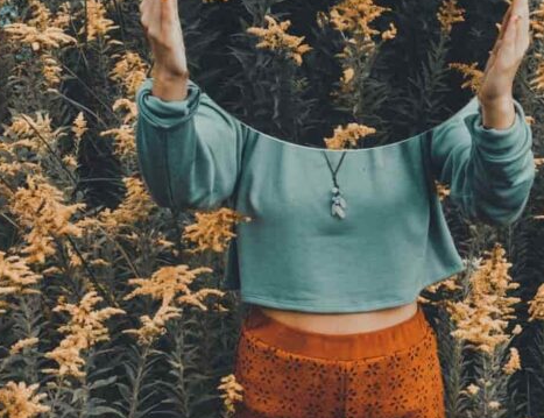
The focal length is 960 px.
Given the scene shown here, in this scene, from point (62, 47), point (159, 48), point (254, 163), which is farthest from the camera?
point (62, 47)

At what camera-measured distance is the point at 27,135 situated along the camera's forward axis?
3.17 m

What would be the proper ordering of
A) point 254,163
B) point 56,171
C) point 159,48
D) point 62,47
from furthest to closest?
point 62,47, point 56,171, point 254,163, point 159,48

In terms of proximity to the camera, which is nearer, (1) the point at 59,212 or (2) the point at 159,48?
(2) the point at 159,48

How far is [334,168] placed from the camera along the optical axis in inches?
87.0

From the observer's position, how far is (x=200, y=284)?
9.88 ft

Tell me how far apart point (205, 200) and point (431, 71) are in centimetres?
61

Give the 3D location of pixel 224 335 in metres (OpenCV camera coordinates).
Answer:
(-0.15, 0.39, 2.99)

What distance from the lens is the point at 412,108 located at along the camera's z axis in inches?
79.2

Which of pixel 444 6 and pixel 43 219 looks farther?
pixel 43 219

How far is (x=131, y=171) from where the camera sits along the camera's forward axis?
314 centimetres

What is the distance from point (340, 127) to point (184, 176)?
37 centimetres

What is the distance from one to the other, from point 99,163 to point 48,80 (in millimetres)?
699

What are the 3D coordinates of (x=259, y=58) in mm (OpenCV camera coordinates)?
(-27, -312, 1994)

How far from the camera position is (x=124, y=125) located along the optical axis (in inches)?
123

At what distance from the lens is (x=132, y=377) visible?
2.44 meters

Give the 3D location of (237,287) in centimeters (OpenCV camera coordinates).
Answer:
(-9, 20, 252)

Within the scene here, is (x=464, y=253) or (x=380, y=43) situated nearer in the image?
(x=380, y=43)

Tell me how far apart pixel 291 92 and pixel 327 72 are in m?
0.09

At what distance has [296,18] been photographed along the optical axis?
1.98 meters

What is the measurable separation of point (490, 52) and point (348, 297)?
68 cm

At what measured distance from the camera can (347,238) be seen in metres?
2.27

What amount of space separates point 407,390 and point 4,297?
3.70 ft
